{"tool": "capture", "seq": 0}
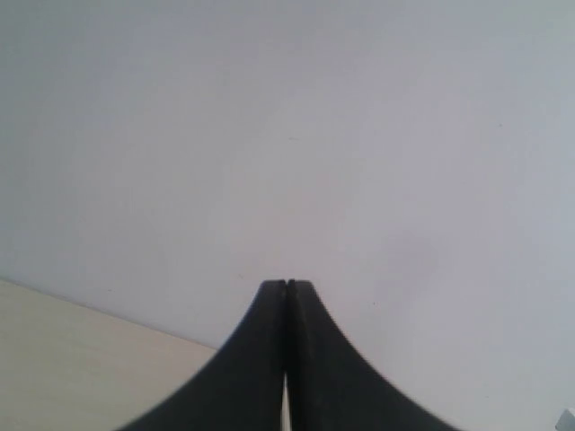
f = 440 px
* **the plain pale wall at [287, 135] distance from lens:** 25 inches
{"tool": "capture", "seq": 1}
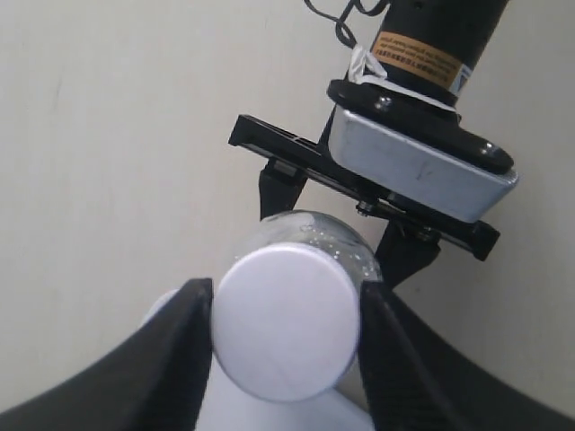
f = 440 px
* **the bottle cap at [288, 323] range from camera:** 4 inches
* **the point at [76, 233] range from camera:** 15 inches
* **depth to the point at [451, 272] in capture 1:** 13 inches
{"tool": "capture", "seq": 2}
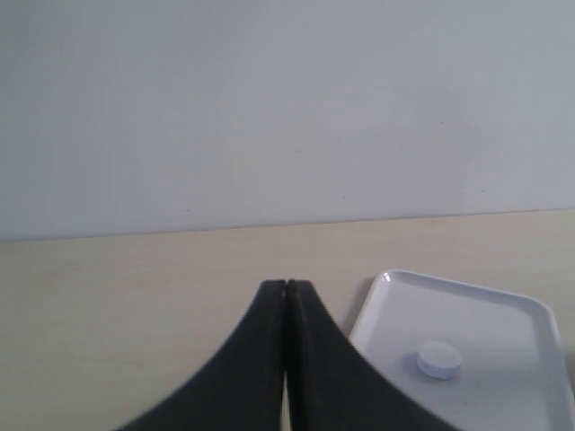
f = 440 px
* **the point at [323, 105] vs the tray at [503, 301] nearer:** the tray at [503, 301]
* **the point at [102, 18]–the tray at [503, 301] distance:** 23 inches
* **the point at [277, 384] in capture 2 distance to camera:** 3 inches
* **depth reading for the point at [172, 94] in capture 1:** 15 inches
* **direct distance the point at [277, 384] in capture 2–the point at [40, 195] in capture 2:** 26 inches
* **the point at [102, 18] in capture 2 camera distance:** 22 inches
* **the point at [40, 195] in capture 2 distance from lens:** 25 inches
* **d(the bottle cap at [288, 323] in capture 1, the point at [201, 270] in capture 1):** 10 inches
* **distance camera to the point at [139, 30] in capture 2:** 22 inches
